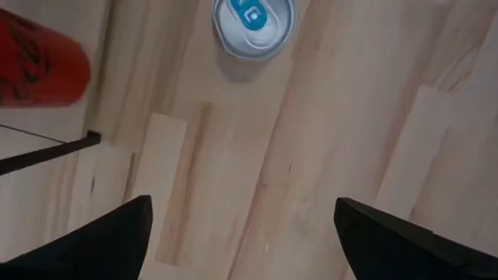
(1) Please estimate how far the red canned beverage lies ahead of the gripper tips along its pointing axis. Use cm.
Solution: About 7.9 cm.
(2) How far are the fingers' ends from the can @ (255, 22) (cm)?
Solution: About 12.2 cm.
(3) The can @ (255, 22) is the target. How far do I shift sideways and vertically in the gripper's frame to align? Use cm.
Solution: Right: 0.8 cm; up: 7.6 cm.
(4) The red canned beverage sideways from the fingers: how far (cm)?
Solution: Left: 13.4 cm.
